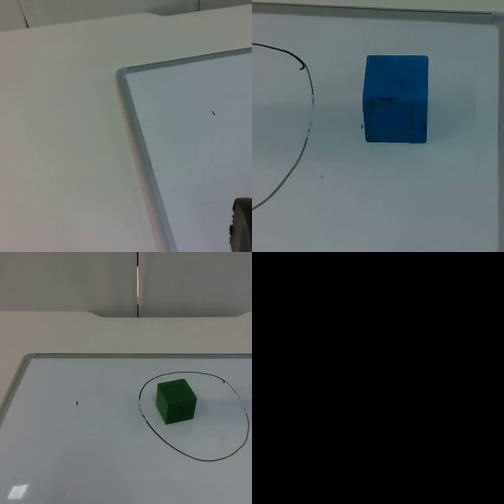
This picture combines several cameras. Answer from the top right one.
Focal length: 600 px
Less than 40 centimeters from the camera: is that where the point at (398, 16) is?

No

How far off is the blue cube located at (397, 99) from whoever took this picture, in cm? A rough figure will do. Just the number.

44

Looking at this photo, would you say the point at (486, 250) is nearer to the camera than the point at (348, 151)?

Yes

For this image, is the point at (264, 129) less than 22 centimeters away from the camera?

No

how far away is the point at (252, 155) from the blue cube located at (397, 99)
[cm] A rough figure will do. Just the number.

13

What's the z-distance of the point at (348, 114) from the camera, in cm? A rough figure will do. Just the number.

50

Need to know the nearer one: the point at (310, 38) or the point at (252, 155).

point at (252, 155)

